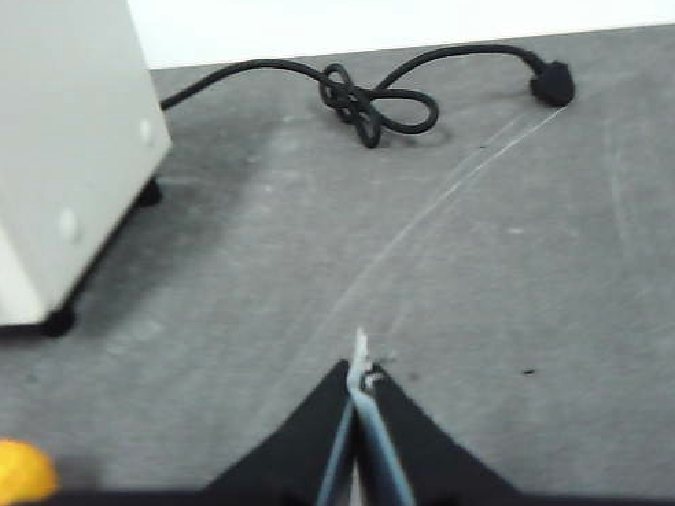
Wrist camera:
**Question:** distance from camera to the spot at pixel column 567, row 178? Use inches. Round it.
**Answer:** approx. 16 inches

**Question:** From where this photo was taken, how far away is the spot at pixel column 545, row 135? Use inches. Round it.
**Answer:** approx. 19 inches

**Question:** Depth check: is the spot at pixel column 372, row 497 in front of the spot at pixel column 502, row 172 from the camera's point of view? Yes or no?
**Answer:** yes

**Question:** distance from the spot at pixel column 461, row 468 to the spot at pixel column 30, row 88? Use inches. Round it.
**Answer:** approx. 12 inches

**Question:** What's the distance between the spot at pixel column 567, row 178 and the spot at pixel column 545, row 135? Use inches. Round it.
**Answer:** approx. 3 inches

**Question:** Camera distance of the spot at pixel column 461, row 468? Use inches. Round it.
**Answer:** approx. 3 inches

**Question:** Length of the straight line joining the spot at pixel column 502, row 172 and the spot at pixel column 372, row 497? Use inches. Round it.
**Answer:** approx. 14 inches

